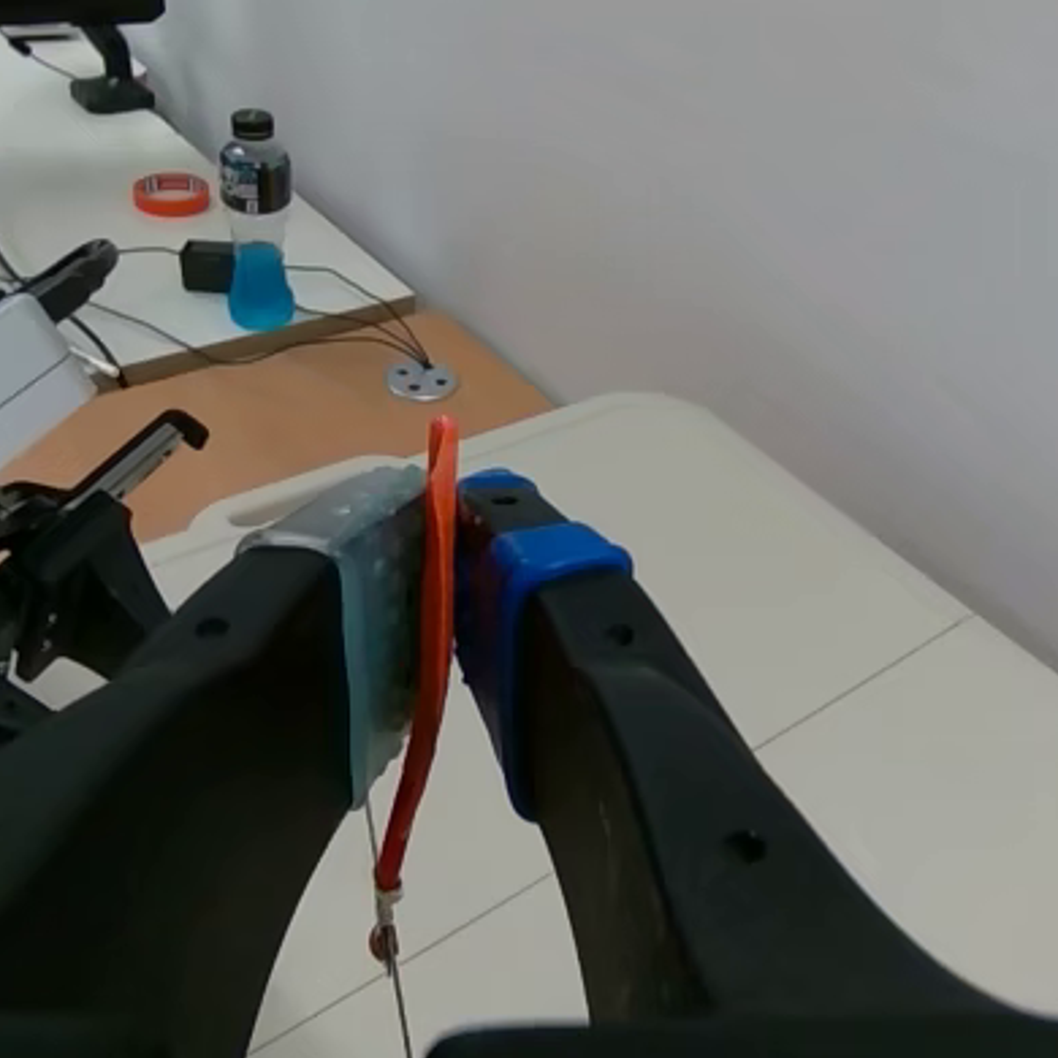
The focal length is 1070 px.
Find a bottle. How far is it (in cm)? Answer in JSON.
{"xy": [253, 161], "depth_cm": 101.5}
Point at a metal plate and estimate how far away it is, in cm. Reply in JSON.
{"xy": [416, 383], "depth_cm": 109.2}
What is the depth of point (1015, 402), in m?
0.678
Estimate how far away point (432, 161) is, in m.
1.120
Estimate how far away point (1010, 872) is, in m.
0.476
